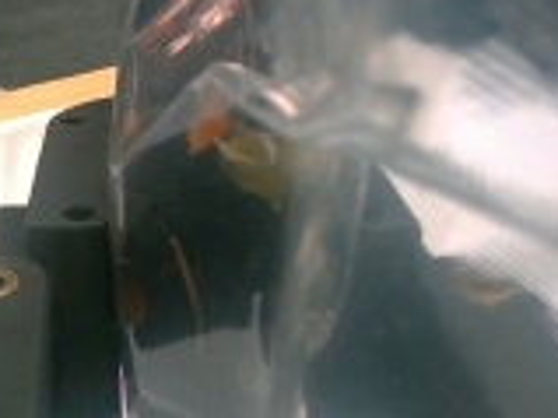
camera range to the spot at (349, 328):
72 mm
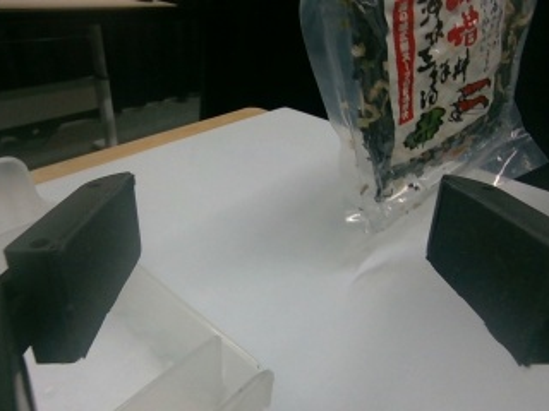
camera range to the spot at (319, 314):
279 mm
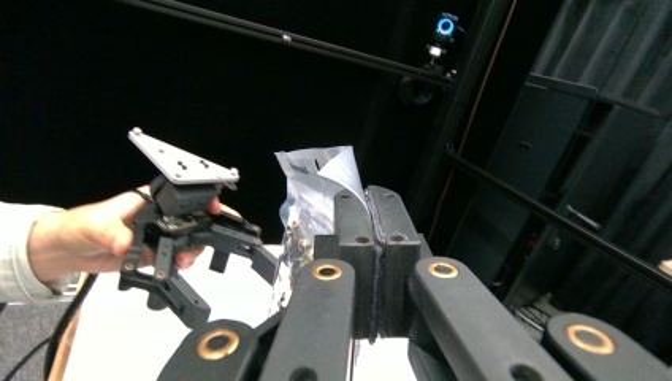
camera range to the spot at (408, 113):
1535 mm
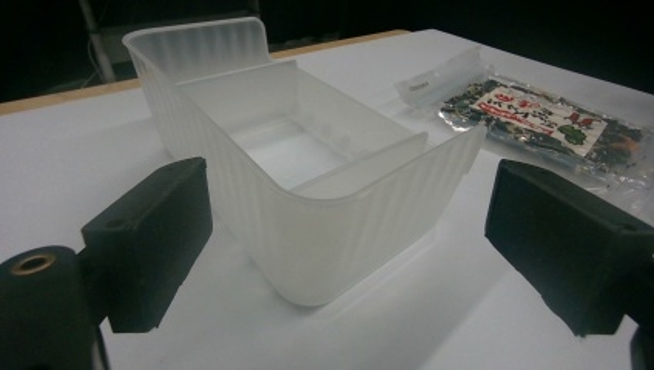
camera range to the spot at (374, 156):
208 mm
